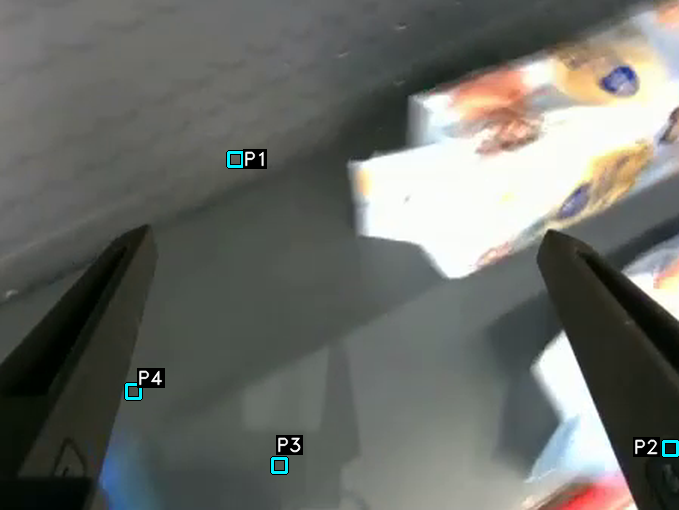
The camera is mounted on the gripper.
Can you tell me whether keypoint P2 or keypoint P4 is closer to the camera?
Closer: keypoint P2

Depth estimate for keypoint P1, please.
35.8 cm.

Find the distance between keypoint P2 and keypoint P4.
About 29.6 cm, straight-line.

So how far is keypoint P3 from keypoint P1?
Best guess: 20.9 cm.

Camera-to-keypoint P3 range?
Roughly 28.0 cm.

